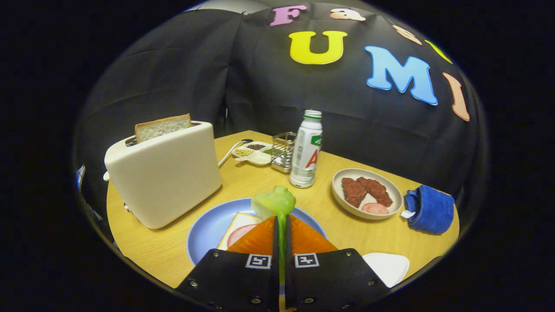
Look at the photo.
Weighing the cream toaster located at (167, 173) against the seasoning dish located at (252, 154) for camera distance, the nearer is the cream toaster.
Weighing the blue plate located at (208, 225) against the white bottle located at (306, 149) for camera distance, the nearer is the blue plate.
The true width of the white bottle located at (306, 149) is 60 millimetres.
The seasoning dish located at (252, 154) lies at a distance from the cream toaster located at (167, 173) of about 317 millimetres.
